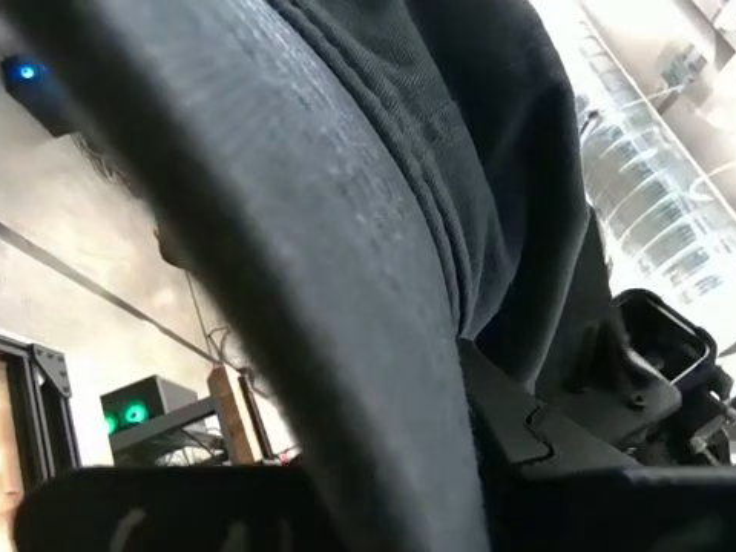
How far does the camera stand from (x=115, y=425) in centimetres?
189.9

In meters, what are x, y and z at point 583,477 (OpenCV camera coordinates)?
(0.019, 0.018, 0.042)

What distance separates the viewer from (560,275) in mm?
127

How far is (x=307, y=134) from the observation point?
0.216ft

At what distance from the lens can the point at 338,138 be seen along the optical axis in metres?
0.072

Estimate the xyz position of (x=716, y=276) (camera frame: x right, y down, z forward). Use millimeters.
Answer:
(1788, 3, 2440)

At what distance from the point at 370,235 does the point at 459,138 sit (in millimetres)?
48

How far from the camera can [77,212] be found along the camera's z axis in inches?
126.96

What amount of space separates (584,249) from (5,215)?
2895mm

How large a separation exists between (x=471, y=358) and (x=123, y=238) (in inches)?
165.34

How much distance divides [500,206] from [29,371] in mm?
649

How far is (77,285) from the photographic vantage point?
9.390 feet

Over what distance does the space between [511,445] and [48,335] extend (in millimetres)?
2780

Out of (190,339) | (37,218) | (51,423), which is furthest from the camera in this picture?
(190,339)

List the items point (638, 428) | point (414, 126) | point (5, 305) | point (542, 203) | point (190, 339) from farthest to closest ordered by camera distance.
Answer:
point (190, 339)
point (5, 305)
point (638, 428)
point (542, 203)
point (414, 126)

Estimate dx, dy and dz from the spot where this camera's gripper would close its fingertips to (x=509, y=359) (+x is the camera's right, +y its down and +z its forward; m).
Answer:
(0.022, 0.002, 0.020)

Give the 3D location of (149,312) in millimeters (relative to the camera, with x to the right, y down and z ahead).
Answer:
(-1638, 271, 3800)

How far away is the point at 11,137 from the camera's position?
9.036 ft

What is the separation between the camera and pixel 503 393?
0.077 metres

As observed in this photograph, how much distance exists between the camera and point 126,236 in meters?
3.931

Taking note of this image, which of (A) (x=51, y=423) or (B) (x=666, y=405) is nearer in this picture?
(B) (x=666, y=405)

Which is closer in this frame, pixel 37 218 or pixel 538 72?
pixel 538 72

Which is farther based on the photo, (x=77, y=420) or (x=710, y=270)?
(x=710, y=270)

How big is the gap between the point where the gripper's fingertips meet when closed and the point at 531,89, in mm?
69

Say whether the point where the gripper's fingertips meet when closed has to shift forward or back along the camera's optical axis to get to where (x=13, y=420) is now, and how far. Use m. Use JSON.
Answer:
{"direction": "forward", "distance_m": 0.446}

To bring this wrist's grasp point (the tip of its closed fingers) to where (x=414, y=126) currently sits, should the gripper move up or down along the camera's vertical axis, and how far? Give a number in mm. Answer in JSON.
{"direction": "up", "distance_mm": 50}

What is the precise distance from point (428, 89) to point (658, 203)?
9.706 ft
